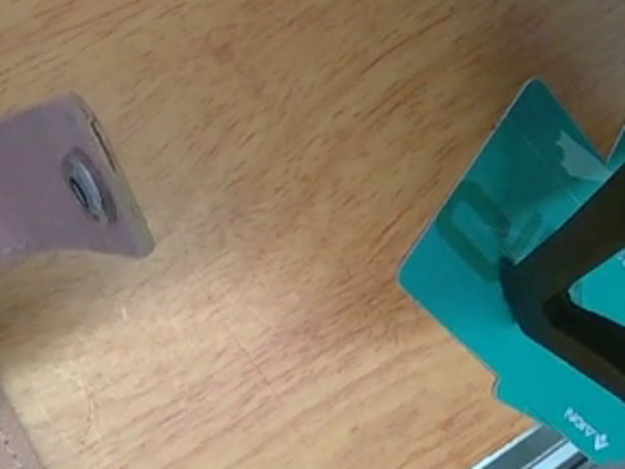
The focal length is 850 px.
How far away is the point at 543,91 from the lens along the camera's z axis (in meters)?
0.19

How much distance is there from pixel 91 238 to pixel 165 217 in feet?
0.13

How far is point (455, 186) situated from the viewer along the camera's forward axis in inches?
7.07

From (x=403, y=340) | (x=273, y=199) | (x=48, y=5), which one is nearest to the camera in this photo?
(x=48, y=5)

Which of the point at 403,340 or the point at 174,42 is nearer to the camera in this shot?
the point at 174,42

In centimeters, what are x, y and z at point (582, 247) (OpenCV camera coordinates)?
(4.7, 0.3, 15.0)

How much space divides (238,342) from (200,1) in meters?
0.06

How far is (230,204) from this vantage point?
0.15 metres

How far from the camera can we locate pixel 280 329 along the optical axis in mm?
163

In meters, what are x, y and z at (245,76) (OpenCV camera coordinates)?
(-0.012, -0.027, 0.153)

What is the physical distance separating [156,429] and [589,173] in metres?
0.11

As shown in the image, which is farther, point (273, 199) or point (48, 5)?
point (273, 199)

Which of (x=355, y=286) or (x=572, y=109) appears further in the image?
(x=572, y=109)

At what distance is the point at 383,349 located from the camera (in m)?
0.18

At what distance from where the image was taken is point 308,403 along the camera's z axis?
169mm

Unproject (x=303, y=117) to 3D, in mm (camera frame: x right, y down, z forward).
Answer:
(-2, -21, 159)

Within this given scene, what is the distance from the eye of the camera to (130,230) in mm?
102

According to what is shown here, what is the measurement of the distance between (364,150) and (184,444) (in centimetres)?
6.6

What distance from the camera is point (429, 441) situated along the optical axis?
0.19m

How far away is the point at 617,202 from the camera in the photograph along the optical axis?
12.9 cm

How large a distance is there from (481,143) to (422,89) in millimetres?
19

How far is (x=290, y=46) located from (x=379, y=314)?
0.06 meters

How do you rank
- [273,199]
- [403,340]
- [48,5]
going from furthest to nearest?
1. [403,340]
2. [273,199]
3. [48,5]
